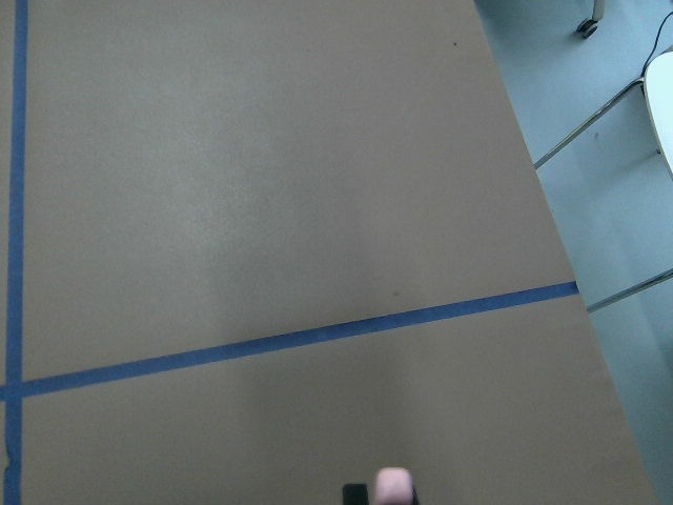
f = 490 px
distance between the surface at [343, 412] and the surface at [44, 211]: 25.7 centimetres
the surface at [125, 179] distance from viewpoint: 36.7 centimetres
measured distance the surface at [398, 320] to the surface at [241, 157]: 17.5 centimetres
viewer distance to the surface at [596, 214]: 137.1 centimetres
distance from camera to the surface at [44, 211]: 35.2 centimetres
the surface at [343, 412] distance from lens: 32.6 centimetres
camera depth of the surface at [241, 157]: 38.3 centimetres
